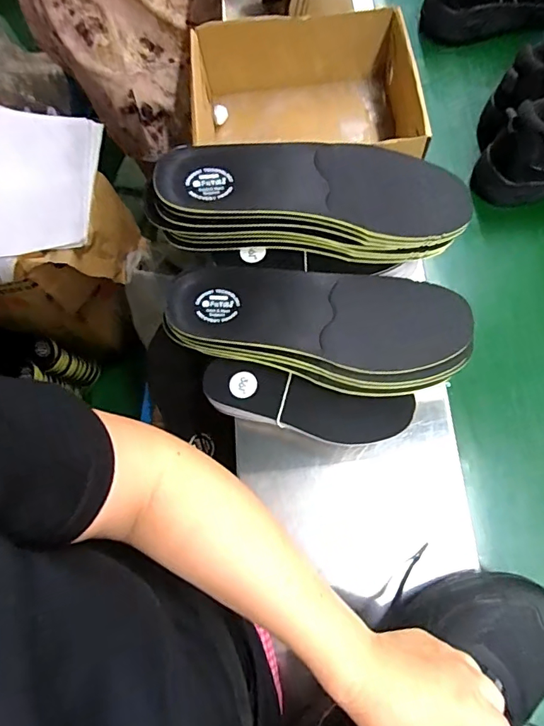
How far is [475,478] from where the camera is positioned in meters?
0.497

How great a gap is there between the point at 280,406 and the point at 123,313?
3.371 ft

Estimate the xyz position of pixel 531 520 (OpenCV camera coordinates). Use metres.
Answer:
(0.275, 0.166, 0.475)

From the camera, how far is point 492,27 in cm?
66.8

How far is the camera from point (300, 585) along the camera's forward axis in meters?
0.296

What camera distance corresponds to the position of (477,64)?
659 mm

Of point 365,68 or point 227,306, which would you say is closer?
point 227,306

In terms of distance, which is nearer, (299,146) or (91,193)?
(299,146)

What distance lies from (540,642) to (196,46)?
0.722m

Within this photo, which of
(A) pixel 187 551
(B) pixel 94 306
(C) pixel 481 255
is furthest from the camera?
(B) pixel 94 306

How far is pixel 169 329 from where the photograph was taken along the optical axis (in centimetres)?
45.5

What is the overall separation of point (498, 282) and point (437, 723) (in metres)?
0.461

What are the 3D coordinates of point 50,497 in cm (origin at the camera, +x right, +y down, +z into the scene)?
(-9.7, 5.9, 21.6)

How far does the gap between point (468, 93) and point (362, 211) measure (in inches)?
12.85

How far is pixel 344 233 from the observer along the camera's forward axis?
44.1 centimetres

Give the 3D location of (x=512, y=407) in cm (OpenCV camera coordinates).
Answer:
(27.4, 5.1, 50.9)

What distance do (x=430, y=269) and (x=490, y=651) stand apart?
382 mm

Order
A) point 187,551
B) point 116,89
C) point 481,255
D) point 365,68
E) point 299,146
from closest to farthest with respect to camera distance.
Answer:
point 187,551
point 299,146
point 481,255
point 365,68
point 116,89

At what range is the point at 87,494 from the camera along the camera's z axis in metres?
0.239

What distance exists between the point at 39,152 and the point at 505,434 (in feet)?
3.262

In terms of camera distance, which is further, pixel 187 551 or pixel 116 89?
pixel 116 89

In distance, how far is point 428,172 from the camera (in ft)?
1.547

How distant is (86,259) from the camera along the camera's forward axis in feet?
3.252
